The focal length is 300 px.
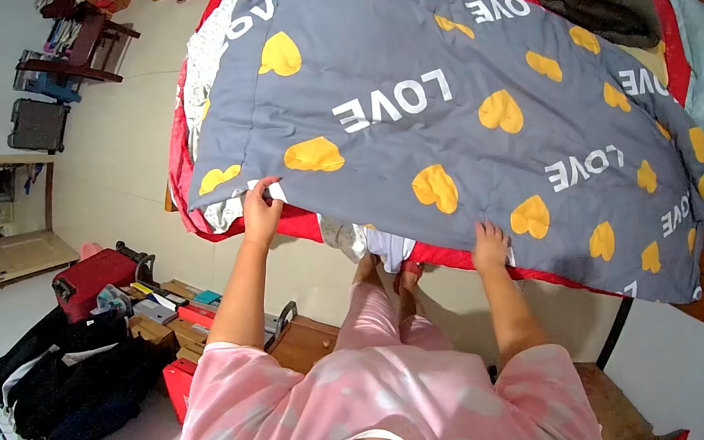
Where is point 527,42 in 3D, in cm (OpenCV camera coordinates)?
(53.5, -54.1, 65.9)

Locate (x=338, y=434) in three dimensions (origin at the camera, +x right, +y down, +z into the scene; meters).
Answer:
(-0.014, 0.208, 0.230)

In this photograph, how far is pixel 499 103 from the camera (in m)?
0.688

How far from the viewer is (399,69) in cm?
65.4

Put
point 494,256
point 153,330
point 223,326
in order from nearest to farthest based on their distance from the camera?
point 223,326 < point 494,256 < point 153,330

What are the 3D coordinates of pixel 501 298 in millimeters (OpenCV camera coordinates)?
(276, 149, 483)

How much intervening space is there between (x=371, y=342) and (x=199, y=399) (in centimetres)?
48.7

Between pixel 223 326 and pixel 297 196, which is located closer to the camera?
pixel 223 326

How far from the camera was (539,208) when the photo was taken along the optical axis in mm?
710

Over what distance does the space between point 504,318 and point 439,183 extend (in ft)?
1.251

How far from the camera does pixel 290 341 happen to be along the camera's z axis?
1.186 m

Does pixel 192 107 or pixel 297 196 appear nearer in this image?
pixel 297 196

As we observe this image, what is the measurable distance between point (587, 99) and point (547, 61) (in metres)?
0.174

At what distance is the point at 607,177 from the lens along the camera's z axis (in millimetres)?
654

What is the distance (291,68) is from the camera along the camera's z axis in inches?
24.99

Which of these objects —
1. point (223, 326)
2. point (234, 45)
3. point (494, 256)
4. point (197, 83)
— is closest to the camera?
point (223, 326)

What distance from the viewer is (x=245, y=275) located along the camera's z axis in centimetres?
46.7

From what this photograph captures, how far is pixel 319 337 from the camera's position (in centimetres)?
124.8

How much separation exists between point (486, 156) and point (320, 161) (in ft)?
1.438

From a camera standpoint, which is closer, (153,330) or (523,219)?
(523,219)

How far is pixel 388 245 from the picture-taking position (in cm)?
79.5

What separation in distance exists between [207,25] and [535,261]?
4.227ft

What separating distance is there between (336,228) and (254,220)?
0.328m
